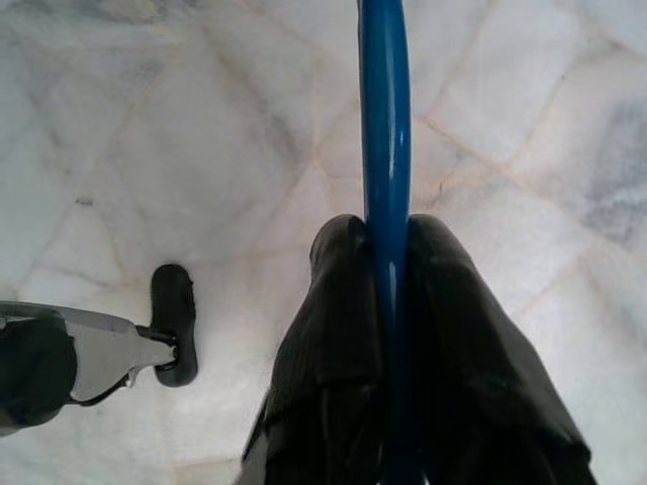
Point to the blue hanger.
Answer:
(384,130)

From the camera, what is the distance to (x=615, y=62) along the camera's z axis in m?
0.604

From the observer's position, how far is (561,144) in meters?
0.609

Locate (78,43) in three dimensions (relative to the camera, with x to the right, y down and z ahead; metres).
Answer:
(-0.406, -0.319, 0.670)

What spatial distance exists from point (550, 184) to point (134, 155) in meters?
0.651

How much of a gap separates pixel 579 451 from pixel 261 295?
23.59 inches

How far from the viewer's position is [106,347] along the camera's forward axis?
405mm

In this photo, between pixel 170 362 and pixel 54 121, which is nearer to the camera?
pixel 170 362

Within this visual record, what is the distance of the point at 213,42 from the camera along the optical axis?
0.651 meters

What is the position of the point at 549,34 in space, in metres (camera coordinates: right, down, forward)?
(0.341, -0.305, 0.612)

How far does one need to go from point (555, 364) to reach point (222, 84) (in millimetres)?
671

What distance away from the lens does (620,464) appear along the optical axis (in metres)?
0.606

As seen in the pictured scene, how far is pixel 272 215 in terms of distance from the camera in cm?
63.7

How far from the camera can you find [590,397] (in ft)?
1.990

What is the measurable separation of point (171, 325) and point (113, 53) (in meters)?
0.454

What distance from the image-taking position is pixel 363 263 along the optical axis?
0.075 meters
